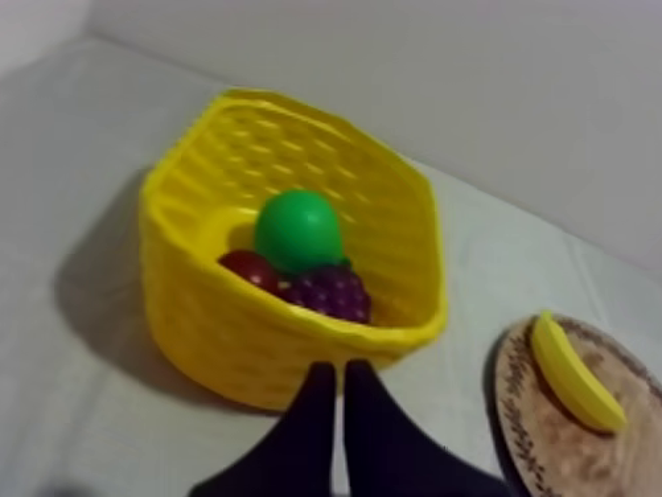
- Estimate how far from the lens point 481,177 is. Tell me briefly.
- Somewhere near 64.7 centimeters.
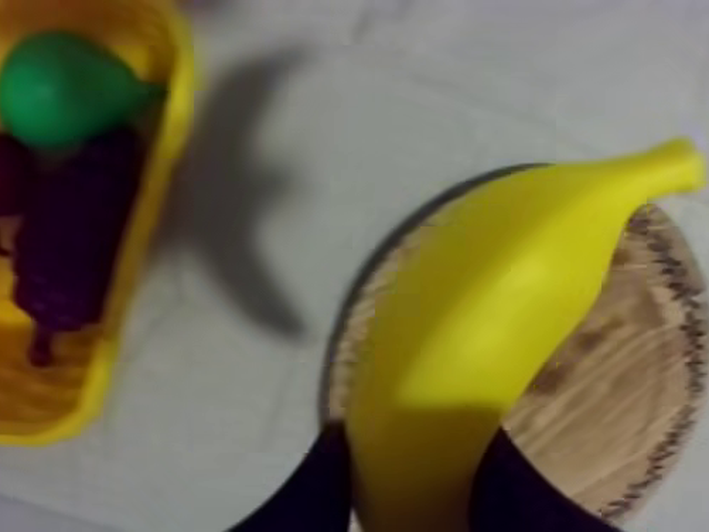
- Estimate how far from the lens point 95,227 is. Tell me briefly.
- Somewhere near 26.5 centimeters.
